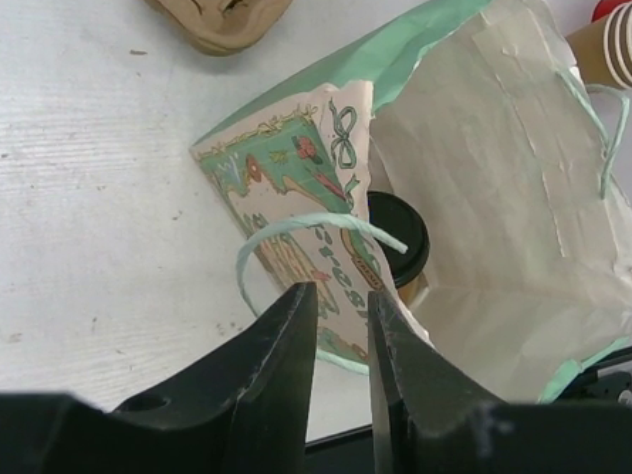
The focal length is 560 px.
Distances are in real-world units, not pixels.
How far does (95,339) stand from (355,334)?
20.5 centimetres

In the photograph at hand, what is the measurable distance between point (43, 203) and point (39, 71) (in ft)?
0.315

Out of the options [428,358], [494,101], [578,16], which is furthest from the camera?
[578,16]

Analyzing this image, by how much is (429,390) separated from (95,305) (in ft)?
1.324

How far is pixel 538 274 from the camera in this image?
36.7 centimetres

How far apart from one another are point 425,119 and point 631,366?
1.673 feet

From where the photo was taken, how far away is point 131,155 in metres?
0.445

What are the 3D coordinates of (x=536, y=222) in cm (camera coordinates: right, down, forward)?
(14.3, -1.0, 35.3)

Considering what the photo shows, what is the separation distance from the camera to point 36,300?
0.422 meters

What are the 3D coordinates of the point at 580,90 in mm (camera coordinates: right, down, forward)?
(137, -76, 279)

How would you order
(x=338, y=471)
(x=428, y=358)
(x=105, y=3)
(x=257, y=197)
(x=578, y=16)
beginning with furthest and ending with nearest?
(x=578, y=16), (x=338, y=471), (x=105, y=3), (x=257, y=197), (x=428, y=358)

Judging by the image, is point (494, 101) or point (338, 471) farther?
point (338, 471)

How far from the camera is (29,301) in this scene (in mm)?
420

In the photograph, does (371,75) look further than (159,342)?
No

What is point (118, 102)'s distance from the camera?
0.440m

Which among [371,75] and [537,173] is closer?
[371,75]

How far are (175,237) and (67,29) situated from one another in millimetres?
174

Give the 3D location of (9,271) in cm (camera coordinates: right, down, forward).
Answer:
(-21.9, 2.5, 41.4)

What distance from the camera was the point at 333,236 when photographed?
0.300 metres

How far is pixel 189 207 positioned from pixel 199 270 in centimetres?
5.2

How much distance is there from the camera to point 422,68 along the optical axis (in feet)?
1.154

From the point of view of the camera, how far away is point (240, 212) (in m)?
0.443

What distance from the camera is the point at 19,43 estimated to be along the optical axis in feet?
1.355
